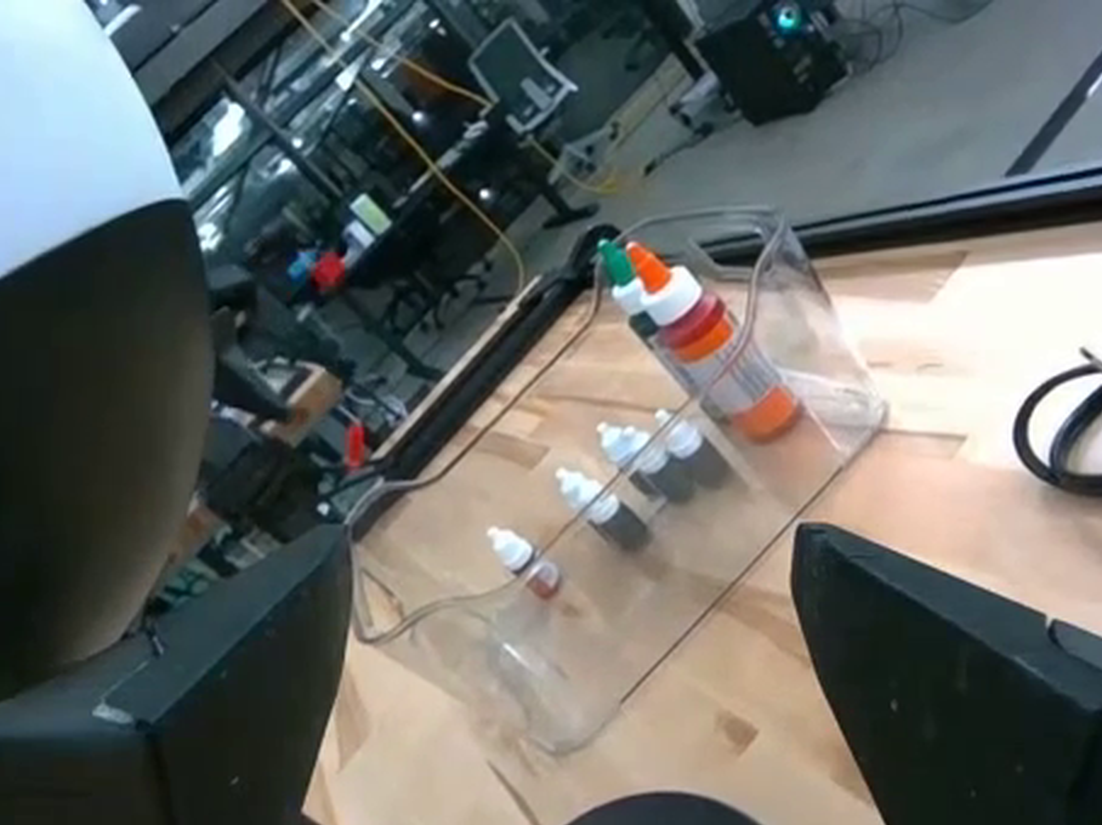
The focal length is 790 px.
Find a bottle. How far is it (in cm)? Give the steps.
Position in the image: (695, 319)
Edges: (629, 243), (781, 433)
Size in the image = √((781 − 629)² + (433 − 243)²) = 243 px
Real size ≈ 11.5 cm
Distance from the camera = focal length × real size / size in the image = 790 × 11.5 / 243 = 37.4 cm
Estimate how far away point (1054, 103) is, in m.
2.065
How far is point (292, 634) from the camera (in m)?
0.082
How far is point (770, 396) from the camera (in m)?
0.341
